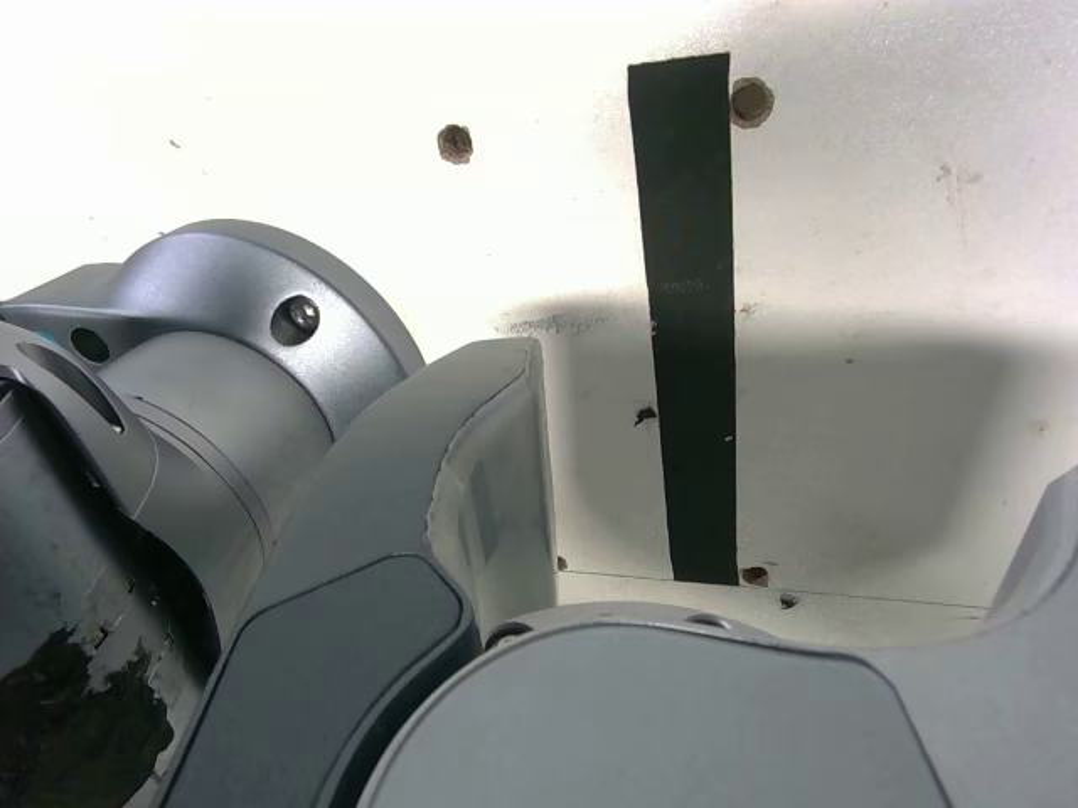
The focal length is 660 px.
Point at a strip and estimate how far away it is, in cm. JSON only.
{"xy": [686, 322], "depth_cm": 16.0}
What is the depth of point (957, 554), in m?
0.177
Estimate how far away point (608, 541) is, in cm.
20.8
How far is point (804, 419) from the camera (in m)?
0.166
